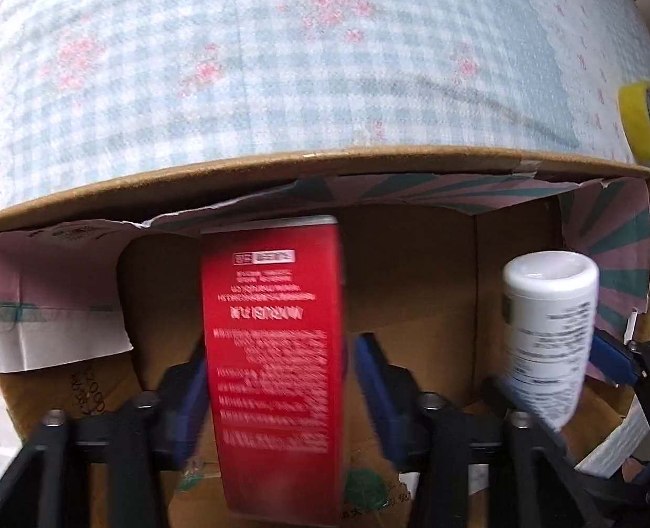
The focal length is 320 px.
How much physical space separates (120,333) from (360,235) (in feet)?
0.435

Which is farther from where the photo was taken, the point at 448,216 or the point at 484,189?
the point at 448,216

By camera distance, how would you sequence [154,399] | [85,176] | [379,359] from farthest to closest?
[85,176]
[379,359]
[154,399]

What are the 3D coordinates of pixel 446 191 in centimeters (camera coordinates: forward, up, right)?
(11.9, 2.8, 4.8)

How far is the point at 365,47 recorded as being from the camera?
159 mm

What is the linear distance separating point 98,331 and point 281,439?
96 millimetres

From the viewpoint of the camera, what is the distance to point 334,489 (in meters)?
0.082

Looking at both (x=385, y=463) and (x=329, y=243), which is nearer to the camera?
(x=329, y=243)

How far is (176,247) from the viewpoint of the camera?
150 mm

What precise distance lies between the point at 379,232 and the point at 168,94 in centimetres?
13.9

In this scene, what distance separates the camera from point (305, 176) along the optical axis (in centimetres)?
7.5

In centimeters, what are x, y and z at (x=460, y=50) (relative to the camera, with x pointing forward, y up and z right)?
(16.9, 14.1, 9.6)

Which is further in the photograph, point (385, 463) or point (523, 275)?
point (385, 463)

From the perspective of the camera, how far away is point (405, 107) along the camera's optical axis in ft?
0.552

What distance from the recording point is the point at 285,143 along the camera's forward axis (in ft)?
0.524

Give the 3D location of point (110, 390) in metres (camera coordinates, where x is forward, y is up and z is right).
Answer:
(0.119, -0.061, -0.099)

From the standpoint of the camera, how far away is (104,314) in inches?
4.81

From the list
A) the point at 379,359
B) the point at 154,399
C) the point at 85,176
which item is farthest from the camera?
the point at 85,176

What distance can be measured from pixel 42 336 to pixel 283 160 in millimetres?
105

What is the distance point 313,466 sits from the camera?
82mm

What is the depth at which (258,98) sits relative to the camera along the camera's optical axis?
15.3cm

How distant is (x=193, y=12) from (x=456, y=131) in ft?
0.578

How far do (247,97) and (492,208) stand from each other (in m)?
0.145
